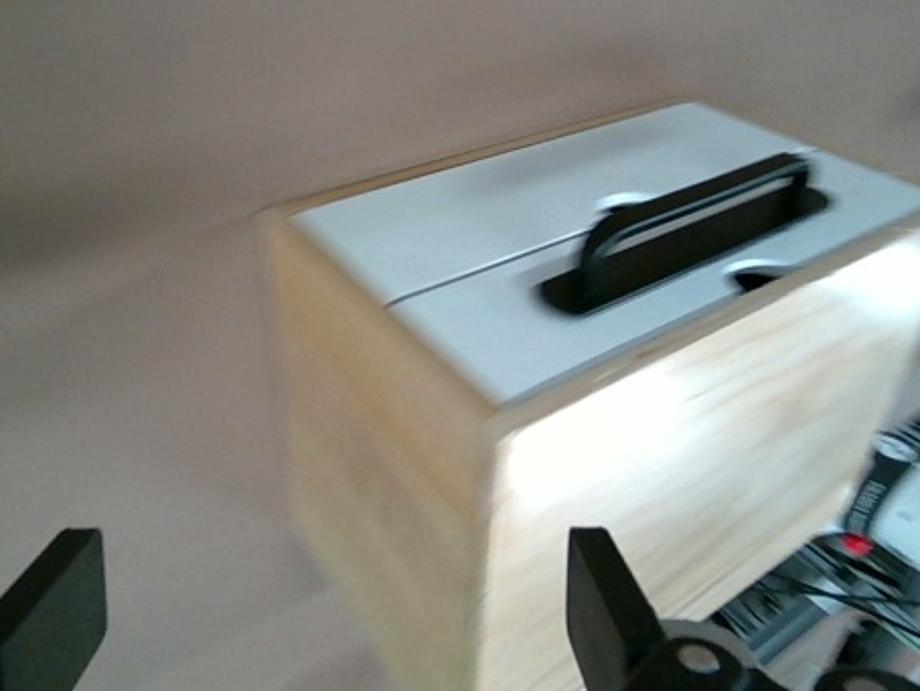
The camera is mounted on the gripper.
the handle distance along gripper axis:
8 in
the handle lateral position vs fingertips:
6 in to the right
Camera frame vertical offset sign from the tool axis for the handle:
Up
